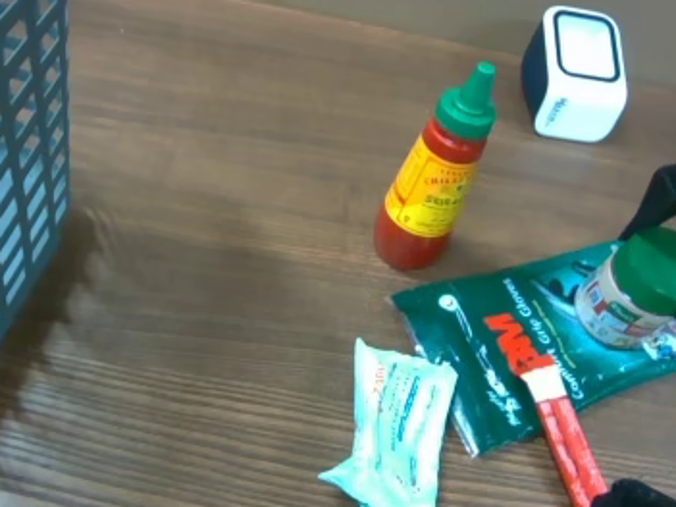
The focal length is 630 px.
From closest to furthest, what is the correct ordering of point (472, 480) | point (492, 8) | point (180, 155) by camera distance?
point (472, 480) → point (180, 155) → point (492, 8)

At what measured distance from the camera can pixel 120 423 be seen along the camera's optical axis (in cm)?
39.8

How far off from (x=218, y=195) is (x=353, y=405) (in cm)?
21.9

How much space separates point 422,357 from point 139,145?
312 mm

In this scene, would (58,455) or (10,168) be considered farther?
(58,455)

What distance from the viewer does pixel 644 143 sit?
0.727 m

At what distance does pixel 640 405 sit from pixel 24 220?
1.542 ft

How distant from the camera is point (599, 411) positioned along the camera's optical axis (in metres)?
0.486

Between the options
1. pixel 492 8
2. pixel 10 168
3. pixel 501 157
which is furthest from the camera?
pixel 492 8

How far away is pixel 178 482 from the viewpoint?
382 millimetres

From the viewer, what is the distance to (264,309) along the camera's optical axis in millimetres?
478

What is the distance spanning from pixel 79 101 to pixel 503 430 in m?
0.468

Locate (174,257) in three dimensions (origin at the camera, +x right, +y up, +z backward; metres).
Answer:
(-0.130, -0.003, -0.491)

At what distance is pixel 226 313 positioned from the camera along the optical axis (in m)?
0.469

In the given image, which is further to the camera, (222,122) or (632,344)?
(222,122)

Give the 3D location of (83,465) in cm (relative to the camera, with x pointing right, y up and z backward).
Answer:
(-16.0, -13.3, -37.6)

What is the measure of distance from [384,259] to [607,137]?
0.348m

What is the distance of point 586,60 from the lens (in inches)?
26.55

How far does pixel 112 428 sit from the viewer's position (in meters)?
0.395

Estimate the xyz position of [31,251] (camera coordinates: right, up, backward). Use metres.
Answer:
(-0.202, 0.001, -0.402)

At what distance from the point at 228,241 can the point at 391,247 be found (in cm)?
13.4

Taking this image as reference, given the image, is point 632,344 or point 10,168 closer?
point 10,168

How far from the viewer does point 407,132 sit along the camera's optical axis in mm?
652
